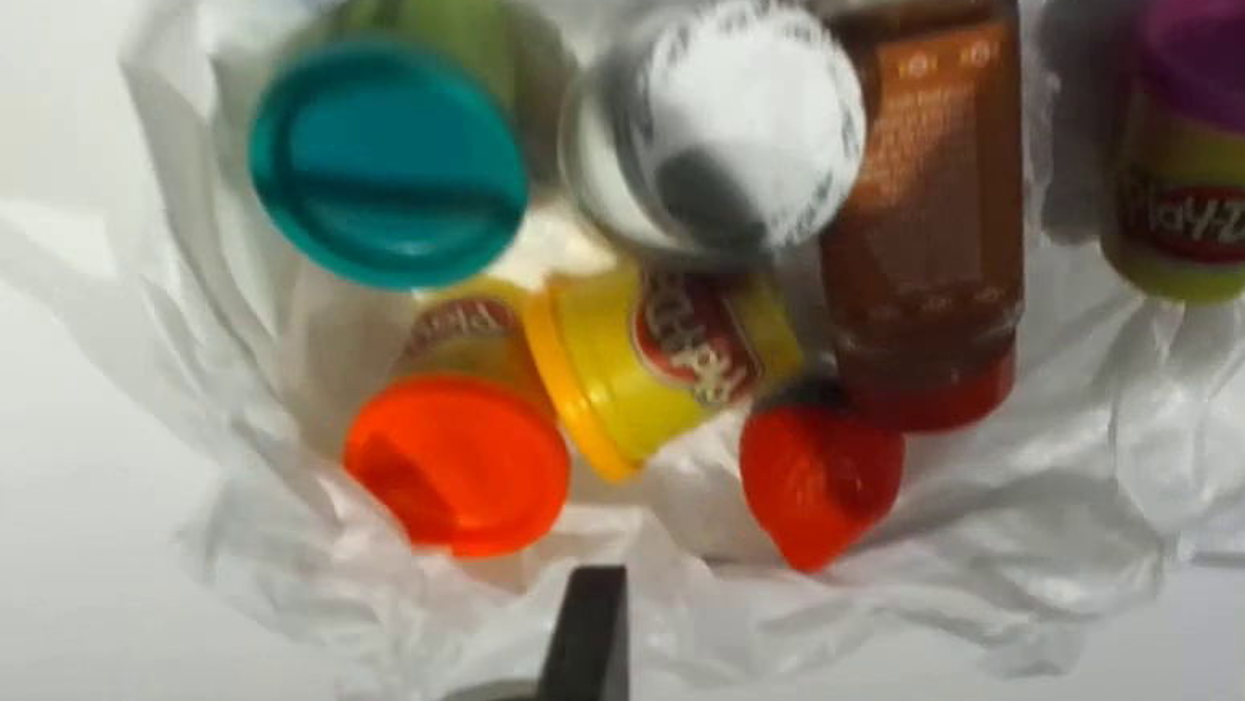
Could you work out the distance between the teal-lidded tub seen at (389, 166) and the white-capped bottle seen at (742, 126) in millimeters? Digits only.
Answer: 74
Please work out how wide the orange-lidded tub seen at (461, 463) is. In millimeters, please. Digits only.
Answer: 47
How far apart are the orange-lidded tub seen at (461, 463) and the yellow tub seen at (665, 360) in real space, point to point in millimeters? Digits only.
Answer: 52
